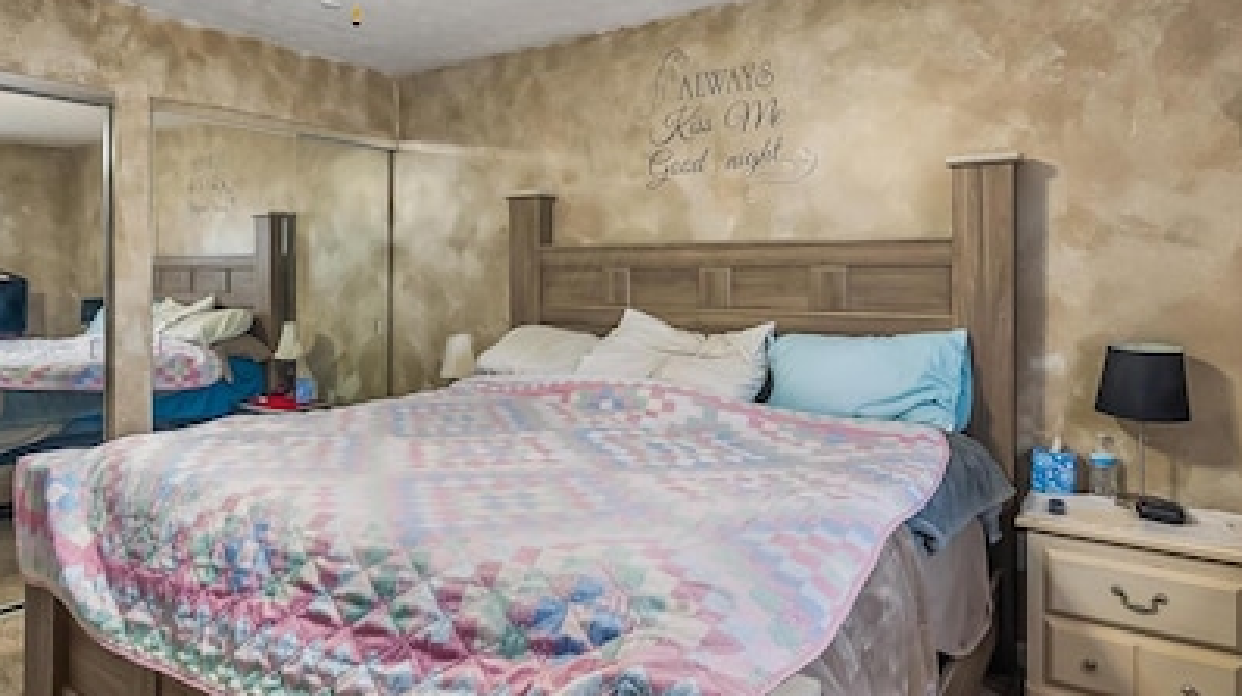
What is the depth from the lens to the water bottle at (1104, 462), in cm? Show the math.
Opposite edges: (1105, 433), (1105, 498)
Actual span parallel to the image plane ~ 19.2 cm
Span in the image = 498 - 433 = 65 px
Focal length ~ 860 px
Distance from the camera = focal length * actual span / span in the image = 860 * 19.2 / 65 = 254.0 cm
